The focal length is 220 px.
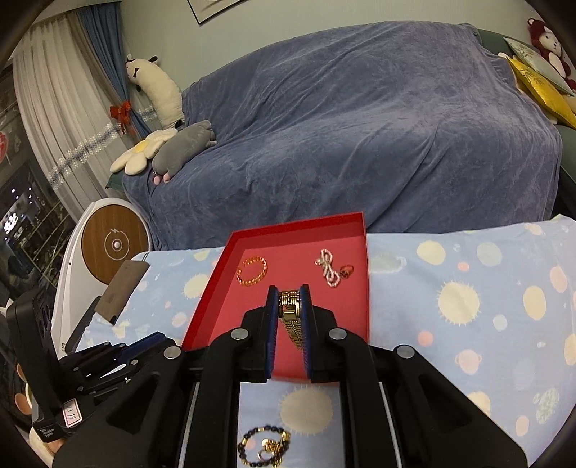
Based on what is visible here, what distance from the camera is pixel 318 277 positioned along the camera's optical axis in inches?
12.92

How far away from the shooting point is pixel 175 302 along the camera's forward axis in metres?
0.391

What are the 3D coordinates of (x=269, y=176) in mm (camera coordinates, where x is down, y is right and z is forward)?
(-212, -68, 801)

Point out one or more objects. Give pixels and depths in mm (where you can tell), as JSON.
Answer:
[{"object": "blue-draped sofa", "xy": [360, 126], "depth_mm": 698}, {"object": "dark beaded bracelet", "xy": [265, 446]}, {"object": "gold watch", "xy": [291, 312], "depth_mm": 119}]

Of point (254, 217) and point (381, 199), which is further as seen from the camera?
point (254, 217)

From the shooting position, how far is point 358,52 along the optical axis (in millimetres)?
784

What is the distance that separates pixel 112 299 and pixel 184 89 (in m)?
1.670

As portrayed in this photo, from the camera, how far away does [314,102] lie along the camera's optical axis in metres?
0.923

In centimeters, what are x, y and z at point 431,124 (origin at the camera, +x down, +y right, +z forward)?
(-37.8, 49.7, 58.2)

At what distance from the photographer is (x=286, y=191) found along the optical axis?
2.651 feet

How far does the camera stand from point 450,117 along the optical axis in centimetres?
55.9

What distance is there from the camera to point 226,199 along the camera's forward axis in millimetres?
915

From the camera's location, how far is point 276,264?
1.247 feet

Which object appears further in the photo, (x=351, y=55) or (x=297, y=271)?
(x=351, y=55)

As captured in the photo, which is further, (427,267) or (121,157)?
(121,157)

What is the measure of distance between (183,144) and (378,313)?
1242mm

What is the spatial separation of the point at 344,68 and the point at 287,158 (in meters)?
0.604

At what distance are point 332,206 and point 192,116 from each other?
1265 millimetres
